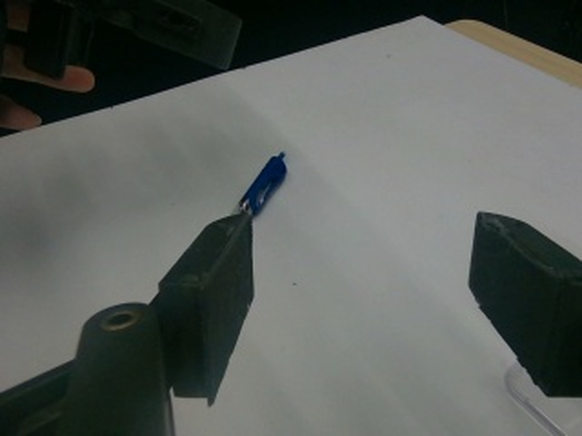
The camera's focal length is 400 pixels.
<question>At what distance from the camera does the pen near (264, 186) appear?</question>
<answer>Approximately 26.6 centimetres.</answer>
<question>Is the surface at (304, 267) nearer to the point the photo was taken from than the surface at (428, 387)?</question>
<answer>No.</answer>
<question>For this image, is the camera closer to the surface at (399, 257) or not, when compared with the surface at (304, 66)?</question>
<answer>Yes.</answer>
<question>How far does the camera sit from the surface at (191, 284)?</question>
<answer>Roughly 6.8 centimetres from the viewpoint.</answer>
